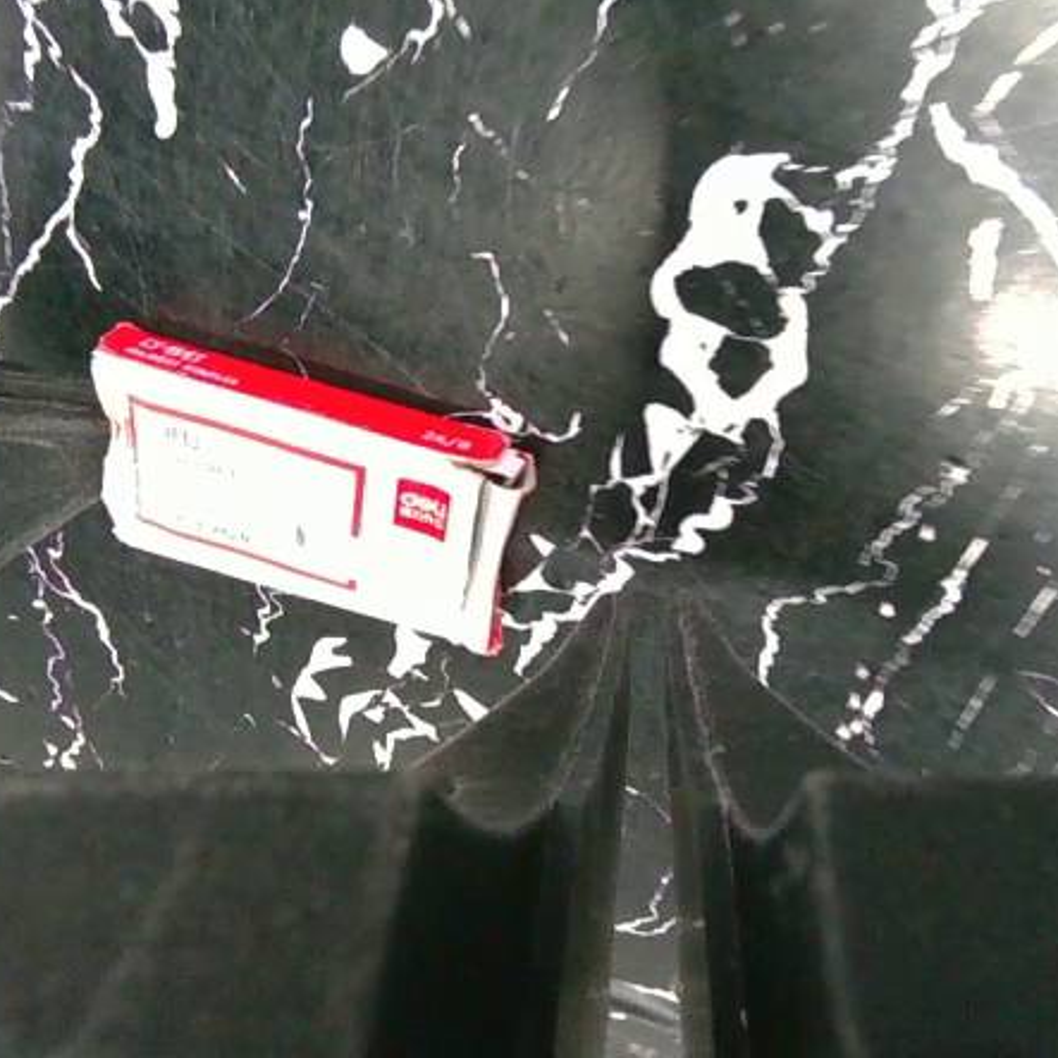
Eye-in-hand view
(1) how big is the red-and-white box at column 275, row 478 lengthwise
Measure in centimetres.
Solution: close to 6.9 cm
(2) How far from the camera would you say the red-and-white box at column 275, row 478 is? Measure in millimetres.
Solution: The camera is 155 mm from the red-and-white box at column 275, row 478.
